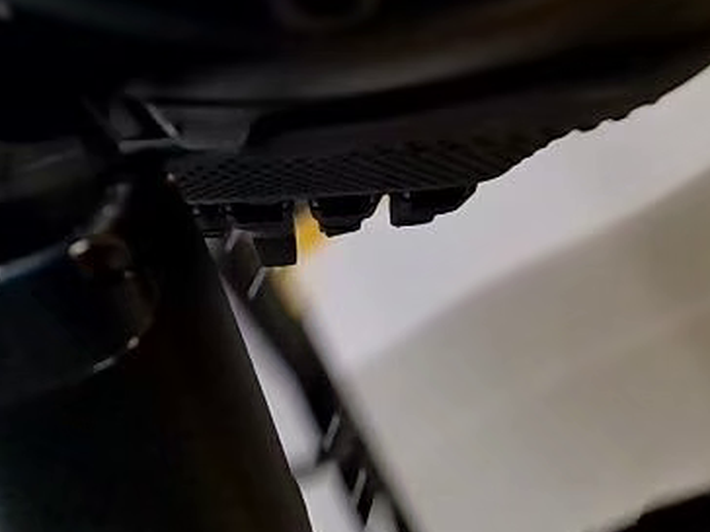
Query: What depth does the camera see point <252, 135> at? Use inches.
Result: ~2.5 inches
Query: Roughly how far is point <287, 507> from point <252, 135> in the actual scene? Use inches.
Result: ~2.0 inches
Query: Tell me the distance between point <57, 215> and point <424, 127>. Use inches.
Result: ~1.6 inches
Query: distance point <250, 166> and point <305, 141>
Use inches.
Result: ~0.3 inches
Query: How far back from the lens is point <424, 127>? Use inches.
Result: ~2.7 inches
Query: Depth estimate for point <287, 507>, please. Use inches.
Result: ~3.1 inches
